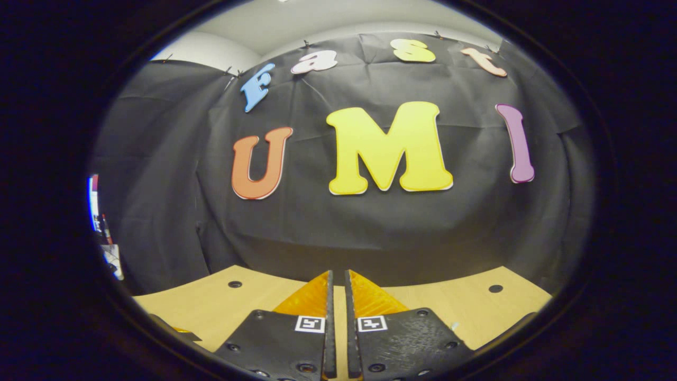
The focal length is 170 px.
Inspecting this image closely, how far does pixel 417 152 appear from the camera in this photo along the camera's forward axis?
1.415 feet

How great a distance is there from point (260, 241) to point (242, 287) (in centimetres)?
22.3

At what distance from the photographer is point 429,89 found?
1.379 ft

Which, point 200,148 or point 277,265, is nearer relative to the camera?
point 277,265

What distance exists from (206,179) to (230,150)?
0.215m

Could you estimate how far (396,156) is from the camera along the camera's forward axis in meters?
0.452

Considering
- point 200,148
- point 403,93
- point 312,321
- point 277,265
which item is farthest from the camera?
point 200,148

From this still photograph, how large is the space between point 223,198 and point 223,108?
602 mm

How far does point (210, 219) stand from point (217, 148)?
0.407 metres

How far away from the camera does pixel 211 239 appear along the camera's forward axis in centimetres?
65.4

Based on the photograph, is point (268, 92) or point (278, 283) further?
point (268, 92)

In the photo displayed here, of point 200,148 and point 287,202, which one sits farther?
point 200,148

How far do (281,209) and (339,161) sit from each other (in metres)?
0.267

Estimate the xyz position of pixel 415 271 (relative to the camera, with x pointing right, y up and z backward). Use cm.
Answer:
(23.3, -26.9, -44.0)

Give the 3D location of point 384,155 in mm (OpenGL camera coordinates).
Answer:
(126, 129, -464)

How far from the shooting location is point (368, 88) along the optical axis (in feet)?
1.611

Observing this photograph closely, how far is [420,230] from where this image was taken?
1.400 ft

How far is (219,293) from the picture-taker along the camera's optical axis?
363 millimetres

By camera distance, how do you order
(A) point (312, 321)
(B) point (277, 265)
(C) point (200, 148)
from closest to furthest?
(A) point (312, 321) < (B) point (277, 265) < (C) point (200, 148)

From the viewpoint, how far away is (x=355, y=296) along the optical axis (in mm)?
94

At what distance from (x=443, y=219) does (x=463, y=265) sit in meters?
0.213

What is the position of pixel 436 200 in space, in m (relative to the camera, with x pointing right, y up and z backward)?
(0.262, -0.018, -0.415)

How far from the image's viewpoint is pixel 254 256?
0.590 m
